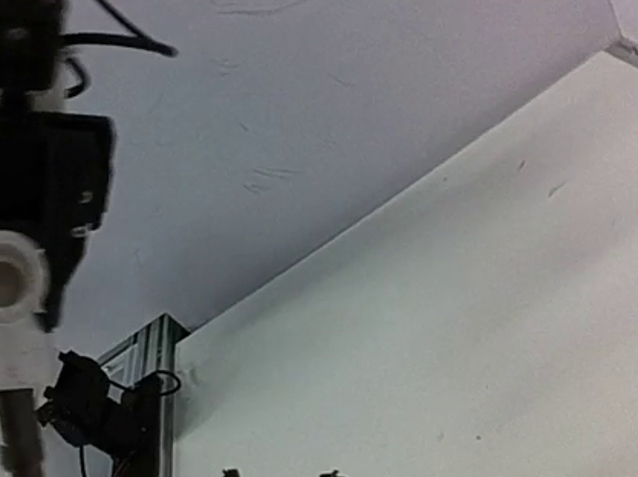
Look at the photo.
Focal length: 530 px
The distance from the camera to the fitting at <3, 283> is 6.7 inches.
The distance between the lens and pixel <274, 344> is 23.8 inches.
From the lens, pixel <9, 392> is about 6.8 inches away.
